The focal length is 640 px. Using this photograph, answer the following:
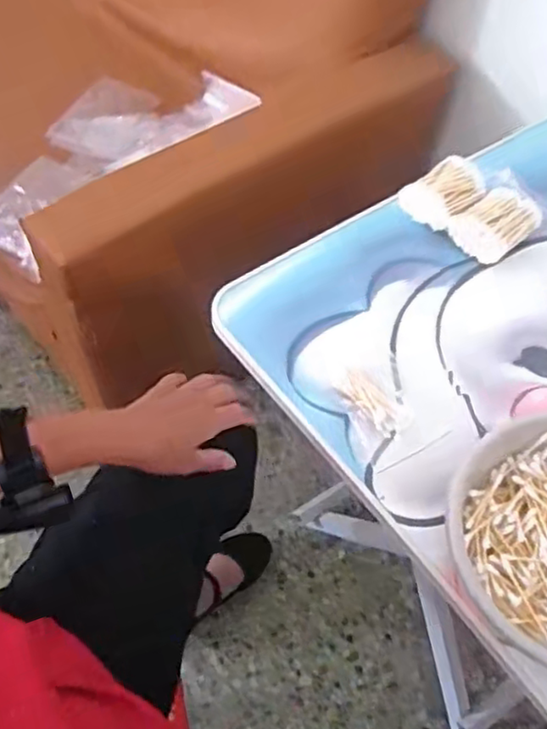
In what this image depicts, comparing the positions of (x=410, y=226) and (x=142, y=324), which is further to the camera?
(x=142, y=324)

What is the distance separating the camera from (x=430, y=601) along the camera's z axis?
38.51 inches

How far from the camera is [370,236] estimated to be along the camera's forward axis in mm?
681

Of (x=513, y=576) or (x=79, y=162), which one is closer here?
(x=513, y=576)

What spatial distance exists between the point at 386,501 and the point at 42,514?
0.282 meters

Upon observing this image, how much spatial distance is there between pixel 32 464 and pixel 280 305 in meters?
0.277

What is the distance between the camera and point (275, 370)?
58.8cm

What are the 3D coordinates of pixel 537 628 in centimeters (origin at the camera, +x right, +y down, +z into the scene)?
(17.8, 18.0, 42.5)

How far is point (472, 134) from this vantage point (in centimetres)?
83.6

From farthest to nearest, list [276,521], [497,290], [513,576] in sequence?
[276,521] → [497,290] → [513,576]

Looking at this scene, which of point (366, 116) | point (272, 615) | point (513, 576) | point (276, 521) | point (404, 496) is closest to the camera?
point (513, 576)

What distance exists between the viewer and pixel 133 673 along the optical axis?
53.7 cm

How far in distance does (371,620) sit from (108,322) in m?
0.594

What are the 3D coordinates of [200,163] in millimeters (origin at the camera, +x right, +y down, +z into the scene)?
(-91, -237, 818)

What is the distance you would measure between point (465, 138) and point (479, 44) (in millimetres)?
94

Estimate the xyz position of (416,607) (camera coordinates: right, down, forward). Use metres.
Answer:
(0.225, 0.384, 0.981)

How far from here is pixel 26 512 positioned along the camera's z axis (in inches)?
19.59

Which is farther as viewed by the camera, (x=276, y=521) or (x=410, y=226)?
(x=276, y=521)

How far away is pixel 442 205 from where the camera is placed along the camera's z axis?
2.234ft

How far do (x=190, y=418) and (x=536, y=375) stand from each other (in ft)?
1.011

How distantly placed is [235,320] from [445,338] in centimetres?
19.5

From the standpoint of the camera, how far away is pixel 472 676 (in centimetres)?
91.9

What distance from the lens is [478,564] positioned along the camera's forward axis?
0.449m
